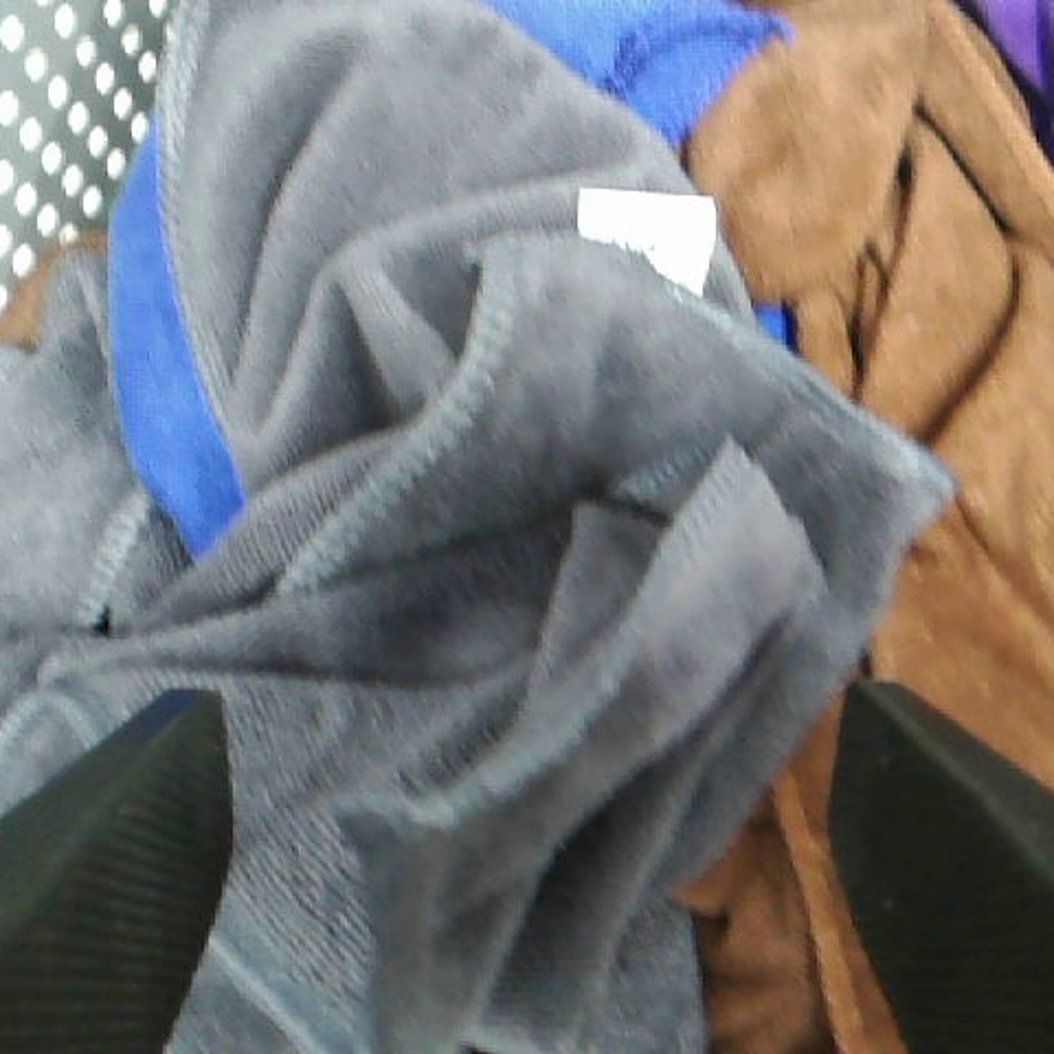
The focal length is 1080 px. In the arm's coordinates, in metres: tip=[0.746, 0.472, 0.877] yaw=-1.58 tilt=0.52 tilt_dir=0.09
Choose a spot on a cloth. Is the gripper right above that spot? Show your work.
Cloth: pixel (554, 565)
Spot straight below the gripper: (526, 764)
Offset right in the picture ≈ 0.002 m
Offset up in the picture ≈ 0.027 m
Picture right, in the arm's axes = (cos(yaw), sin(yaw)) = (cos(-1.58), sin(-1.58)) = (-0.009, -1.000)
Picture up, in the arm's axes = (-sin(yaw), cos(yaw)) = (1.000, -0.009)
Move = offset right × picture right + offset up × picture up = 0.002 × (-0.009, -1.000) + 0.027 × (1.000, -0.009) = (0.027, -0.002) m
New position = tip + move = (0.746, 0.472) + (0.027, -0.002) = (0.773, 0.470) m
Length of the move = √(0.027² + (-0.002)²) = 0.027 m
Lined up (within 0.02 m)? 0.027 ≥ 0.02, so no
